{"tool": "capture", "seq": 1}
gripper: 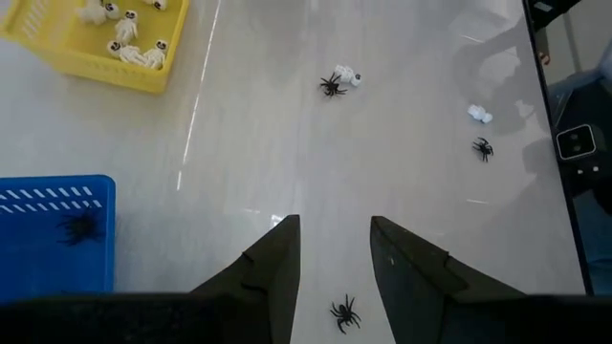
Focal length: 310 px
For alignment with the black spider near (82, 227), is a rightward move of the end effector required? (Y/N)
N
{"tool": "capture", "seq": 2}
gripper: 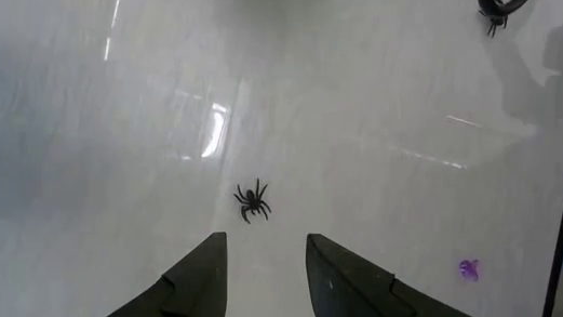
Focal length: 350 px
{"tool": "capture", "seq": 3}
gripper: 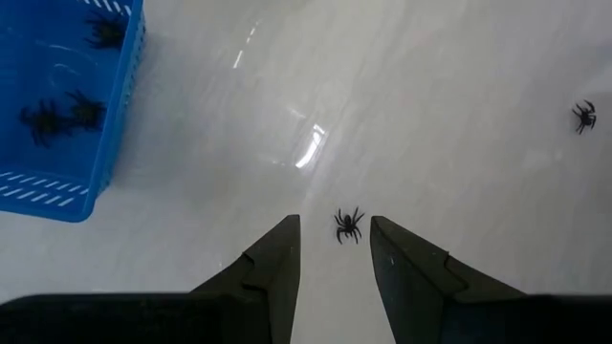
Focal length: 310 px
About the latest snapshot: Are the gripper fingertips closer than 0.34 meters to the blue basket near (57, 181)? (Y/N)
Y
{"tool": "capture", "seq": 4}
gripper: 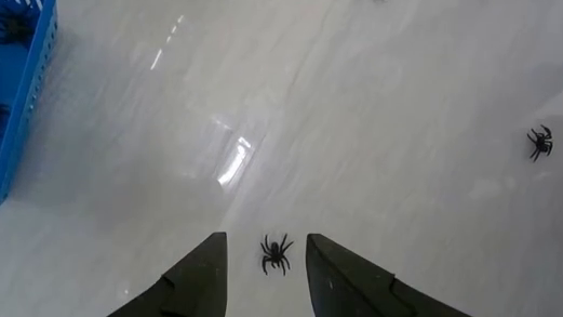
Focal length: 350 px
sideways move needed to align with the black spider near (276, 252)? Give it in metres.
0.021 meters to the right, roughly.
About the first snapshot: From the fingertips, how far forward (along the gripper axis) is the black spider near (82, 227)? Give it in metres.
Around 0.118 meters to go.
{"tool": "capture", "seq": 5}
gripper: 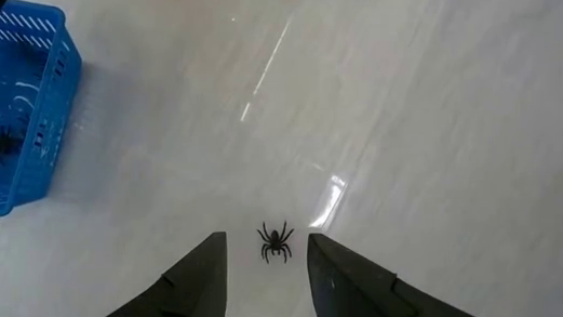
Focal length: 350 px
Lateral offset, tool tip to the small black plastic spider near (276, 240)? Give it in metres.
Best guess: 0.021 meters to the right.
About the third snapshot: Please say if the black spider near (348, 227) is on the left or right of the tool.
Right, that's it.
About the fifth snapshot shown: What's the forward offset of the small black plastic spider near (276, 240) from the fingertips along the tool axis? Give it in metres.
Estimated 0.152 meters.
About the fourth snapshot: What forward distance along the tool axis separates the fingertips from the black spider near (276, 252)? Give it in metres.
About 0.149 meters along the axis.
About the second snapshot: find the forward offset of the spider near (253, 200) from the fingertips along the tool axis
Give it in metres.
Roughly 0.157 meters.
